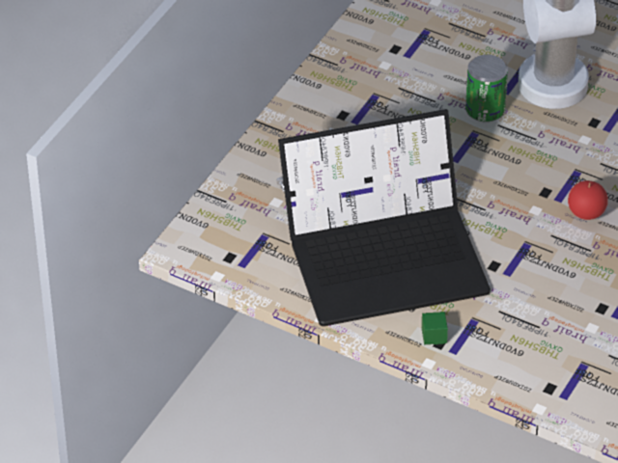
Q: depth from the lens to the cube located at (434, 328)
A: 4.58 m
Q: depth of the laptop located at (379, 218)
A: 4.79 m
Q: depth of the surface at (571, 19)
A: 4.88 m
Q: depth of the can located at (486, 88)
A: 4.92 m
